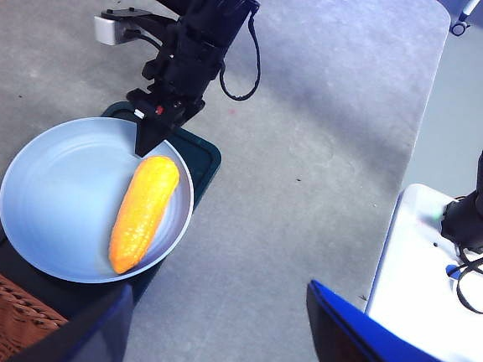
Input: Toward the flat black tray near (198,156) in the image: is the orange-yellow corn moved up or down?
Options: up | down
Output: up
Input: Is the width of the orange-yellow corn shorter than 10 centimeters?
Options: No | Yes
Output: Yes
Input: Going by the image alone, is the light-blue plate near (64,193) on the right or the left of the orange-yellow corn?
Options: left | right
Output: left
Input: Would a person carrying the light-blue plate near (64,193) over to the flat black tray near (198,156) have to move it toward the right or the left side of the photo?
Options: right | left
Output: right
